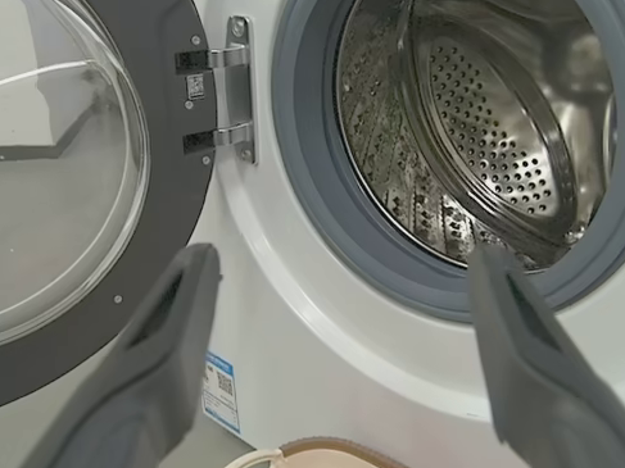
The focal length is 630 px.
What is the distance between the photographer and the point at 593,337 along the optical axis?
0.440 meters

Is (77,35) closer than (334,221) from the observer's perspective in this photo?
Yes

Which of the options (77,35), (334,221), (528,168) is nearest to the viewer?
(77,35)

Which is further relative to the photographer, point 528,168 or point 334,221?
point 528,168

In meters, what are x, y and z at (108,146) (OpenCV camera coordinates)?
(-0.160, -0.068, 0.487)

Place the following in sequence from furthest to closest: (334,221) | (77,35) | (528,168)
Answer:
(528,168) → (334,221) → (77,35)

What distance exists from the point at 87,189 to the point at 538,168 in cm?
54.4

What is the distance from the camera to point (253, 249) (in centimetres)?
62.3

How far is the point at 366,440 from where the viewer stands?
61.9cm

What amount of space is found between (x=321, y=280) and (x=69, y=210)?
0.770 feet

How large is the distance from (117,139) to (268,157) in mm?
149

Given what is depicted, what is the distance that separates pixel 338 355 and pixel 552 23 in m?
0.429

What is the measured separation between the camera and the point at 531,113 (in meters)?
0.754

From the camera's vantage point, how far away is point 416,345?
1.824ft

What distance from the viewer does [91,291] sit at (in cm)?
53.1

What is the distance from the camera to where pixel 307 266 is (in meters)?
0.608

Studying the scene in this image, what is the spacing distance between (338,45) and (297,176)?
0.410ft

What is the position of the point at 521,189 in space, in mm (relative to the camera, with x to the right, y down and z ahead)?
(265, -58, 800)

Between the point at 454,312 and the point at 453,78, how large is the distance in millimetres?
369

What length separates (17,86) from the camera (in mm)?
416

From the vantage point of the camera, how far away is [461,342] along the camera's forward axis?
52.5cm

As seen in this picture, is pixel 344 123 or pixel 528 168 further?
pixel 528 168

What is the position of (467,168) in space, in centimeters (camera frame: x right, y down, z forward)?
(19.6, -8.4, 79.7)
